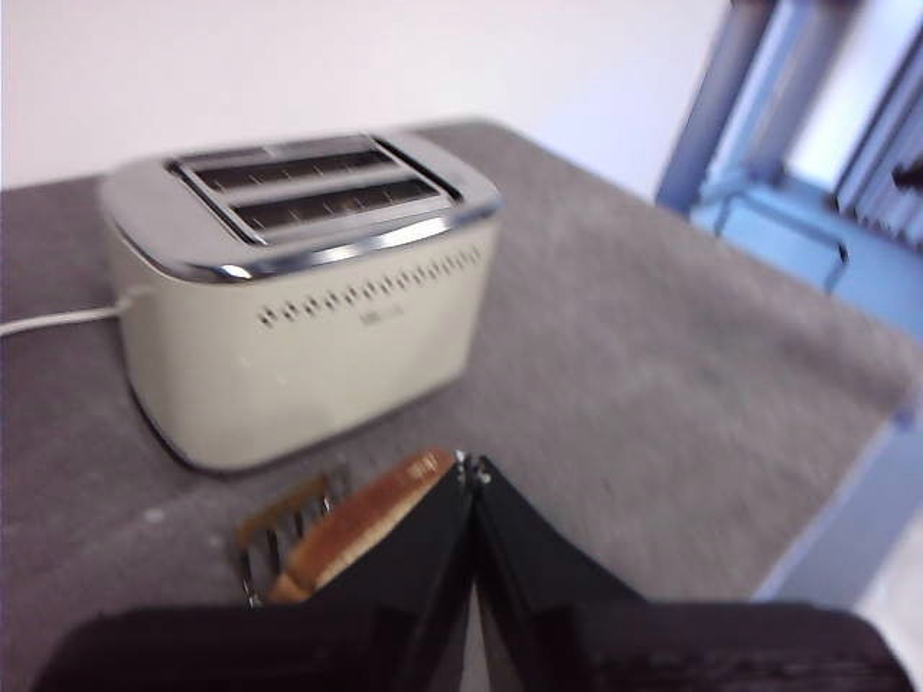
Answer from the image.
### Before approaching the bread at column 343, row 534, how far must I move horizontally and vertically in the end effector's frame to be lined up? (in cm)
The sideways and vertical offset from the gripper's axis to the bread at column 343, row 534 is 5.6 cm left and 10.5 cm down.

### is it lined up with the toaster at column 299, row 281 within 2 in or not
No

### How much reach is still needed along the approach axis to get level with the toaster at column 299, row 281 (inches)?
Close to 9.6 in.

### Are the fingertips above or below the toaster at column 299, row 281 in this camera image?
In the camera image, the fingertips are below the toaster at column 299, row 281.

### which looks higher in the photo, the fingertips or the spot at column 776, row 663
The fingertips are higher in the photo.

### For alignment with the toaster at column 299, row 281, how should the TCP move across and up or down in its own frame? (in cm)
It's 9.7 cm left and 2.3 cm down in the gripper's frame.

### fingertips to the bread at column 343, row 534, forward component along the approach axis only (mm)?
125 mm.

